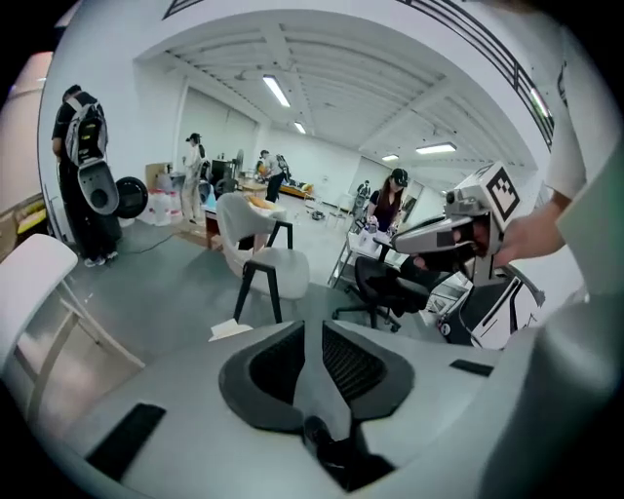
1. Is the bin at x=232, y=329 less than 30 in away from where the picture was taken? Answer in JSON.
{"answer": true}
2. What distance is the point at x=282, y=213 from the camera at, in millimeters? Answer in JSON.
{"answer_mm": 3395}
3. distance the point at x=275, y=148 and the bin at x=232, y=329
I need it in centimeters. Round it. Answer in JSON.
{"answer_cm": 670}
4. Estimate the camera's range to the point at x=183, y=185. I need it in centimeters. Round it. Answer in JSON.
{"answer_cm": 187}
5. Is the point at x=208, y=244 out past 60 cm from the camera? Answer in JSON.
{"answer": true}
